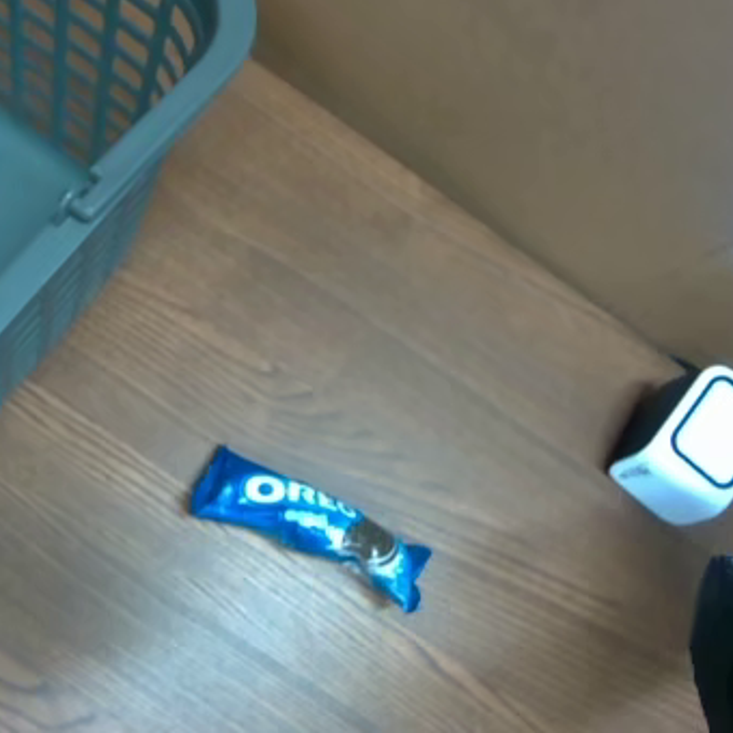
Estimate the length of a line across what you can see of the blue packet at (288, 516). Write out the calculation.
Actual size ≈ 17.9 cm
Edges: (202, 477), (418, 575)
Apparent size = √((418 - 202)² + (575 - 477)²) = 237 px
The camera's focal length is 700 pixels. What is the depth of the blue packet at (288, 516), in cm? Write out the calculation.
Depth = focal length · actual size / apparent size = 700 · 17.9 / 237 = 52.9 cm
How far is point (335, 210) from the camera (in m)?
0.654
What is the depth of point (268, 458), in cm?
56.3
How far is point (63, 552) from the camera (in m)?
0.498
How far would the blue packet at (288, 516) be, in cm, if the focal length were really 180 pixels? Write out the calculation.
Depth = focal length · actual size / apparent size = 180 · 17.9 / 237 = 13.6 cm
